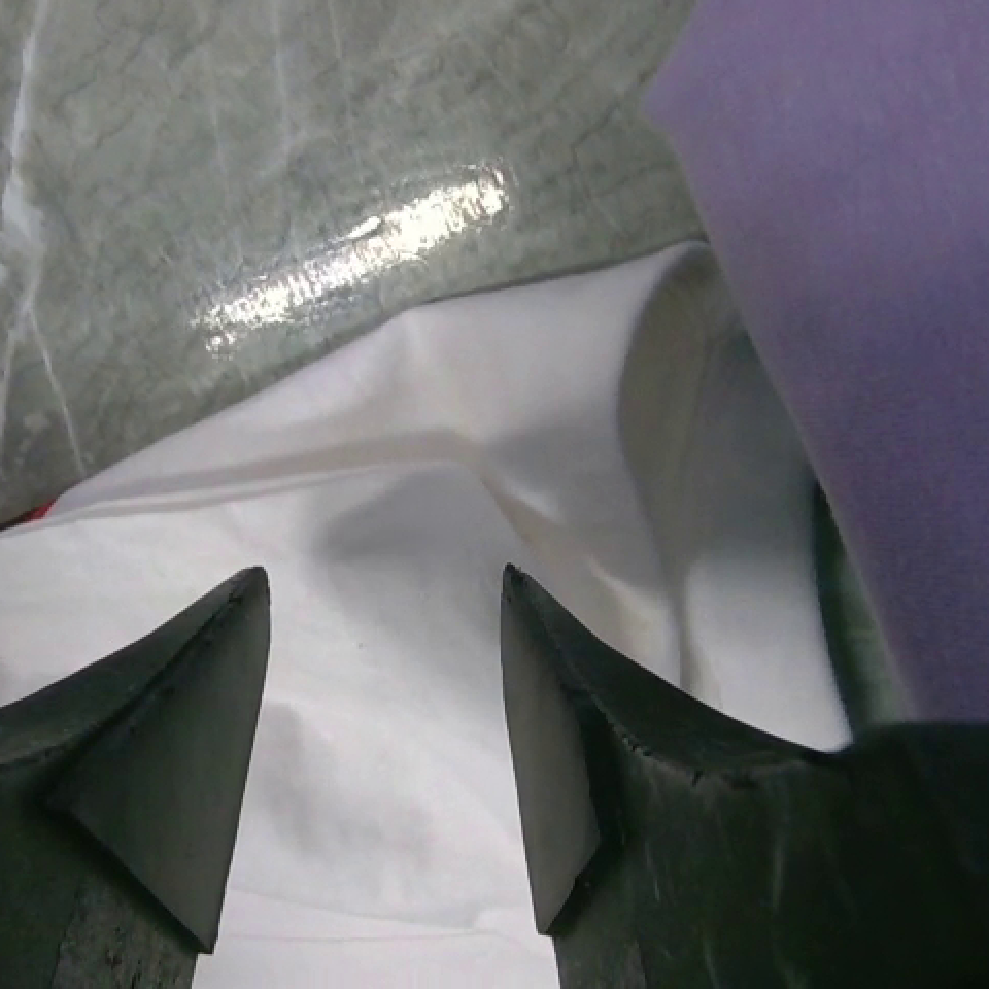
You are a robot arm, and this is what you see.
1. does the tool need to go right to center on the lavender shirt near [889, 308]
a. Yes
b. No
a
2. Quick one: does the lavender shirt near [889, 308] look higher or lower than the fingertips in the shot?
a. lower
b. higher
b
